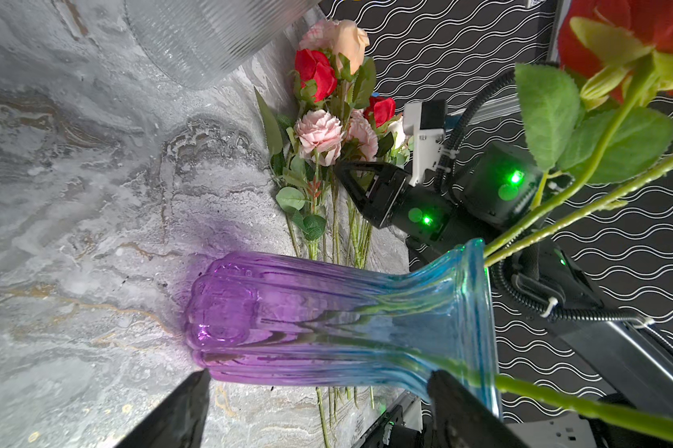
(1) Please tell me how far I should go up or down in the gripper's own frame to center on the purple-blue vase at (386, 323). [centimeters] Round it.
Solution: Move 3 cm down.
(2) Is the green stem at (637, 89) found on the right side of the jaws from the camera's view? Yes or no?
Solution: Yes.
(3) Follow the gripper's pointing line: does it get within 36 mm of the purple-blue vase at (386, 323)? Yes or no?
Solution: No.
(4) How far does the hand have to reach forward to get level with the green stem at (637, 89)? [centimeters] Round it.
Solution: Approx. 8 cm.
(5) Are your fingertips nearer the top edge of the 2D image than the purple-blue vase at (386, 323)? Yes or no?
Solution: No.
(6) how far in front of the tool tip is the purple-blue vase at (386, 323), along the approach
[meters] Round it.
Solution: Close to 0.06 m.
